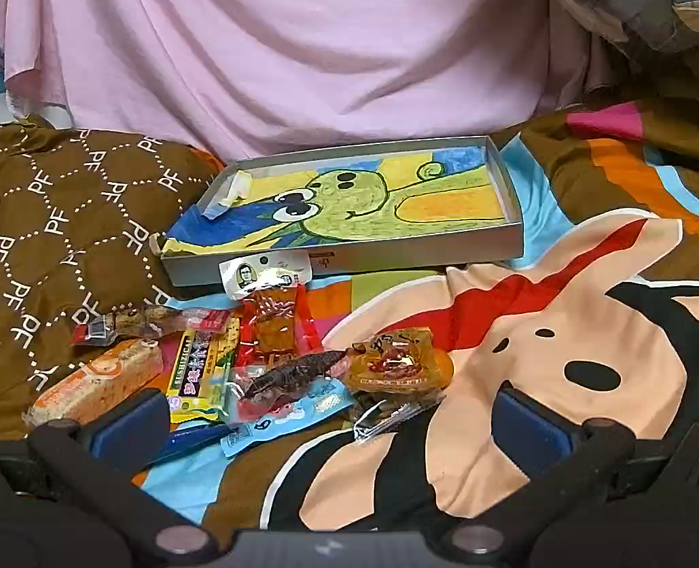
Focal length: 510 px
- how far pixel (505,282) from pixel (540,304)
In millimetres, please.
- 43mm
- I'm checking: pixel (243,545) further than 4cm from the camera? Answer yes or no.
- Yes
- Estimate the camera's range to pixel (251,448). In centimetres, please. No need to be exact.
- 30cm
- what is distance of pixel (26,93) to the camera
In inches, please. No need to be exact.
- 28in
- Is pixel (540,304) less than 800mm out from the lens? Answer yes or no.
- Yes
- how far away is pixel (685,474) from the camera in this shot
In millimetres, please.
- 63mm
